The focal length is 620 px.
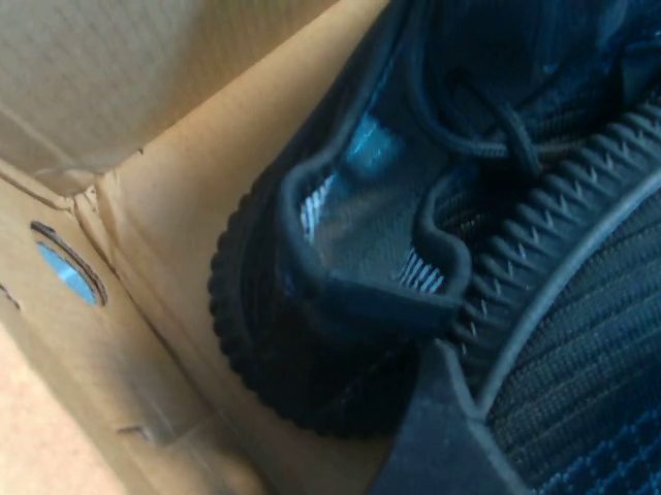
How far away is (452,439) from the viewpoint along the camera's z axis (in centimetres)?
7.9

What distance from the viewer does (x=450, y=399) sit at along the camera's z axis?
89 mm

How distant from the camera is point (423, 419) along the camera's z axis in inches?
3.32

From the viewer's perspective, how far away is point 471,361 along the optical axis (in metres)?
0.115

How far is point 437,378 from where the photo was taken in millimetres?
96

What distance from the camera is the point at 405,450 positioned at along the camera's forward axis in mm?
77

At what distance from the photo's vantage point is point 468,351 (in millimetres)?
117

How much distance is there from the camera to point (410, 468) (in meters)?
0.072
